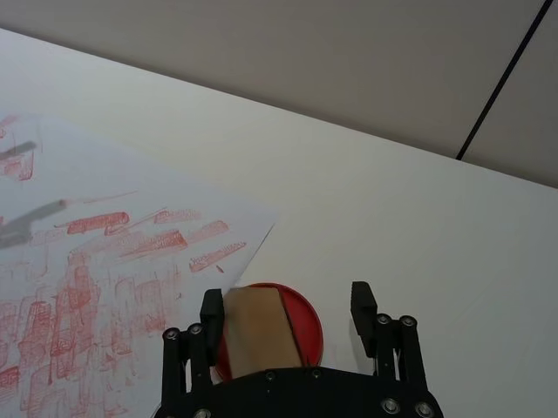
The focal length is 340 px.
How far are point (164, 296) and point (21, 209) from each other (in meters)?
0.14

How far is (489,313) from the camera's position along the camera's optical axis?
22.1cm

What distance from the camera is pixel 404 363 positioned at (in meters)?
0.13

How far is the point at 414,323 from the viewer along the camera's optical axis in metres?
0.15

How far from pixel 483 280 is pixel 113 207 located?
0.902 ft

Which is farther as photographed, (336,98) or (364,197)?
(336,98)

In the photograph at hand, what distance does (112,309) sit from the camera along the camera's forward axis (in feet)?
0.69

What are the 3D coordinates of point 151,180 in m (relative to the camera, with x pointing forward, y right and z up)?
(0.284, -0.105, 0.024)

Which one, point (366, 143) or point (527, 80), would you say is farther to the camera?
point (366, 143)

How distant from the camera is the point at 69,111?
337mm

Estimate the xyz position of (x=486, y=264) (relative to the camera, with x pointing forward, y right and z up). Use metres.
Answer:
(0.245, 0.150, -0.040)

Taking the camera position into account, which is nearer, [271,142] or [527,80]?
[527,80]

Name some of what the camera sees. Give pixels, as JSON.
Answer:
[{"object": "red round disc", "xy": [300, 324]}, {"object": "stamp", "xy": [257, 330]}]

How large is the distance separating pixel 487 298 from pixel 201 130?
0.27m

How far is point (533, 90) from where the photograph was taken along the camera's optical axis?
0.25 m

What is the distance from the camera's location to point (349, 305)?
0.22 m

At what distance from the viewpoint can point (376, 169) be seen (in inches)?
11.86

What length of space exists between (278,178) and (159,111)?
5.84 inches
